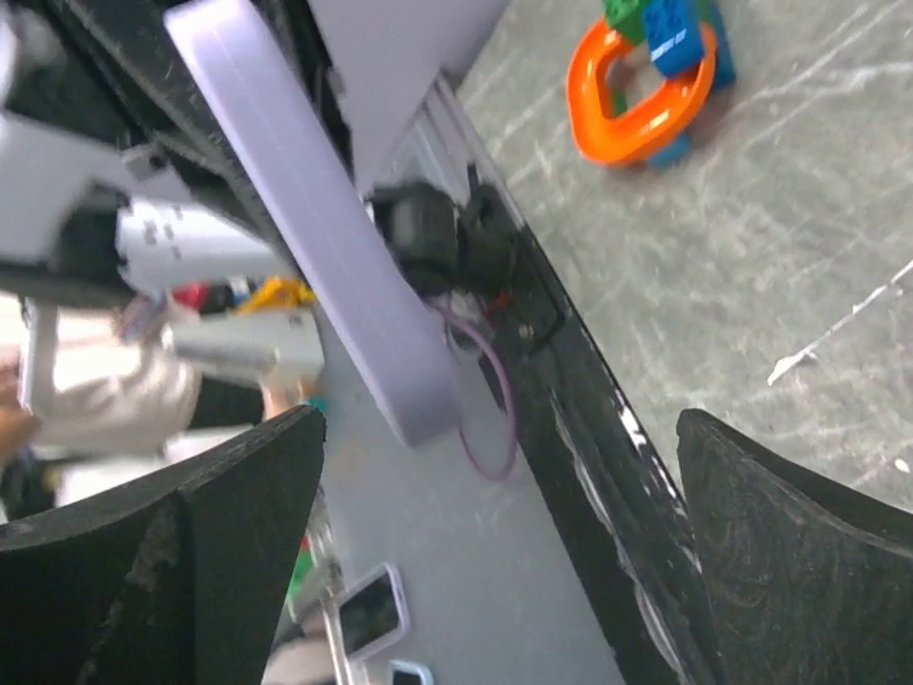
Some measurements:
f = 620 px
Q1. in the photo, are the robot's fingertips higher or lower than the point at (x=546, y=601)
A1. higher

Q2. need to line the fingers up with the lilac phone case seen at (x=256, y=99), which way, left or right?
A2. left

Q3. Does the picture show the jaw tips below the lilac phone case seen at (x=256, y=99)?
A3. yes

